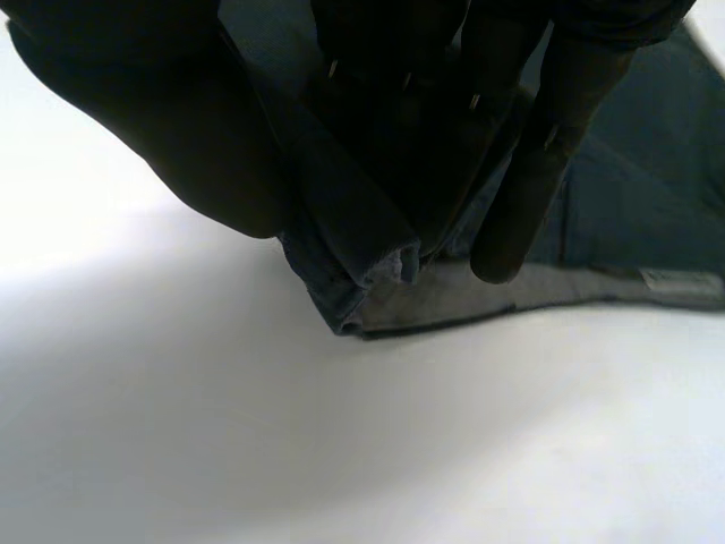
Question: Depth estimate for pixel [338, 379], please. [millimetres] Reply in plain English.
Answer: Pixel [338, 379] sits 226 mm from the camera.

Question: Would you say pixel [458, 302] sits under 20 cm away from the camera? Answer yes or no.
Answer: no

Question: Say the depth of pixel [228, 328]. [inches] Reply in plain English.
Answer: The camera is separated from pixel [228, 328] by 8.8 in.

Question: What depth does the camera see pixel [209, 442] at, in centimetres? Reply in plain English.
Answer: Pixel [209, 442] lies at roughly 20.7 cm from the camera.

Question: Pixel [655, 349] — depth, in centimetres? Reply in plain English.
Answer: Looking through the camera, pixel [655, 349] is about 26.1 cm away.

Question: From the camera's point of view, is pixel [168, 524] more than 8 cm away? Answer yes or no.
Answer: yes

